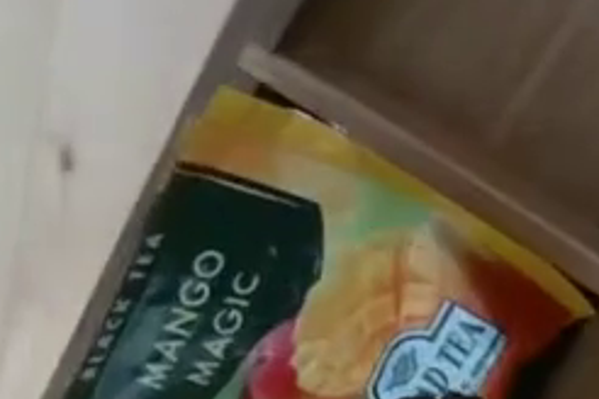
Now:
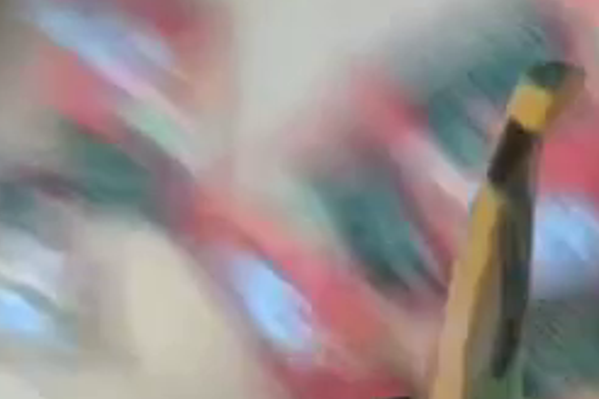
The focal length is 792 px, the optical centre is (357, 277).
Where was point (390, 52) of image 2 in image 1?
out of view
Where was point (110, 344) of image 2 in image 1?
out of view
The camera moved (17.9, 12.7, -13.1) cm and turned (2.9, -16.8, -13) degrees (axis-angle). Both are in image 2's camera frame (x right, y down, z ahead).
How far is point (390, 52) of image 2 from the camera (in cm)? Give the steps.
Match in image 1: out of view, so can't triangulate
Estimated depth ≈ 21.6 cm
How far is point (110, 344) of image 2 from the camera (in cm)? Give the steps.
Match in image 1: out of view, so can't triangulate
Estimated depth ≈ 28.9 cm
